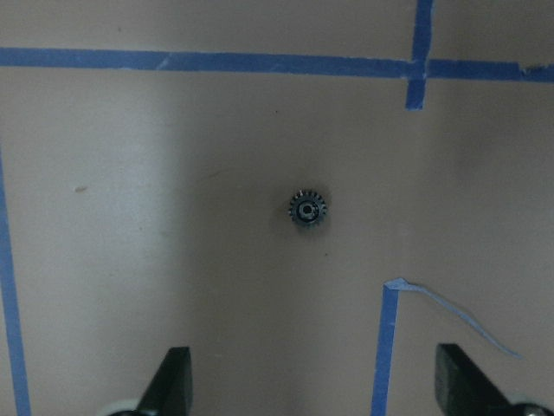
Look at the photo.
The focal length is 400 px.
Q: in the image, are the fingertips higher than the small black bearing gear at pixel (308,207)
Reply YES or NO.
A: NO
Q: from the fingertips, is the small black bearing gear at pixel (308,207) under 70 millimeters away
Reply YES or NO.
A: NO
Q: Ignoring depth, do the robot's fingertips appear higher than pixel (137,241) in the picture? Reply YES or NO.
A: NO
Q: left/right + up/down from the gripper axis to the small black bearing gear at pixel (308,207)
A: 4 millimeters right; 51 millimeters up
